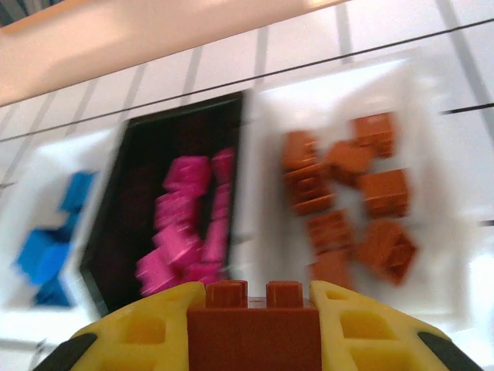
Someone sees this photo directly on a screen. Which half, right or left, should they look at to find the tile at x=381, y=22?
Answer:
right
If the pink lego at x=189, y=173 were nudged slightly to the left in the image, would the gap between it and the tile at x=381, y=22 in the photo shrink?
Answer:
no
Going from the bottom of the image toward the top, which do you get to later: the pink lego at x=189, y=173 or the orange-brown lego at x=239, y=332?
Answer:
the pink lego
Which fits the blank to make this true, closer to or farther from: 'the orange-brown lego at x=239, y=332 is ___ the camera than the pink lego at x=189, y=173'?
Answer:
closer to
